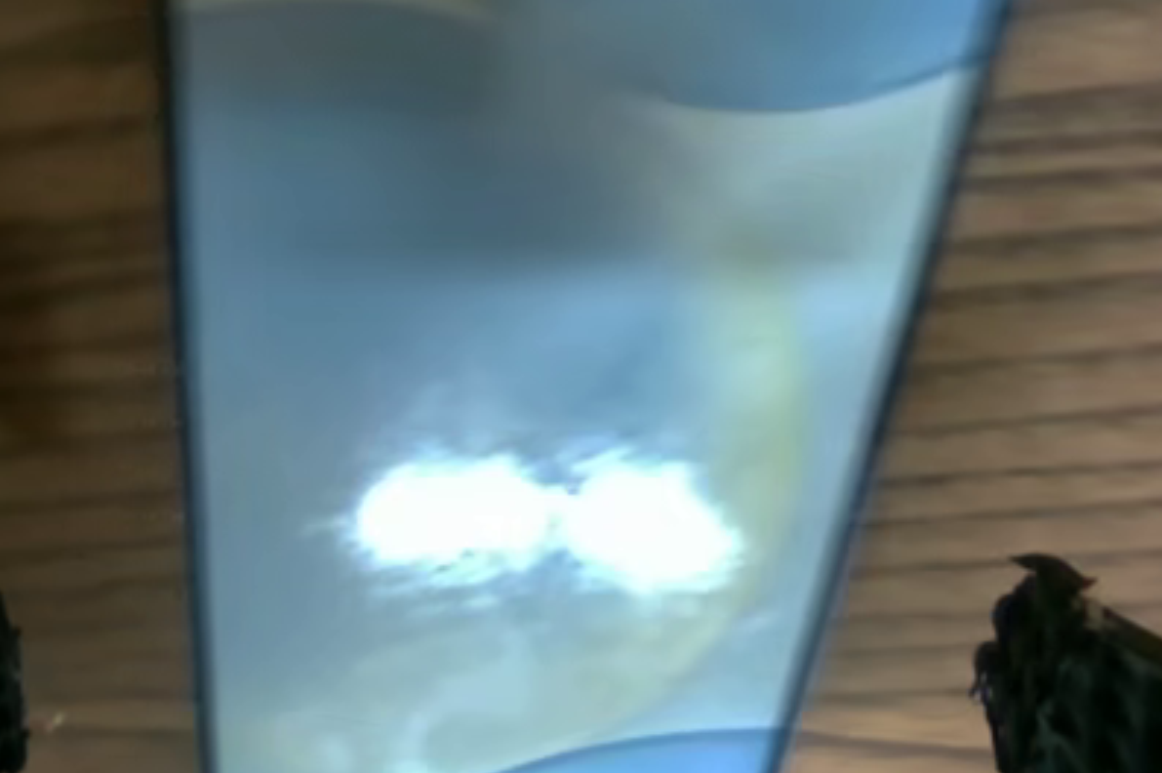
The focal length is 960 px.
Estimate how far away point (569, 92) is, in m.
0.09
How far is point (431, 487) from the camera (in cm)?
10.6
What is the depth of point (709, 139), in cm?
8.9
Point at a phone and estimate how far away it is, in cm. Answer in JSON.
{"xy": [575, 57], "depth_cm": 8.6}
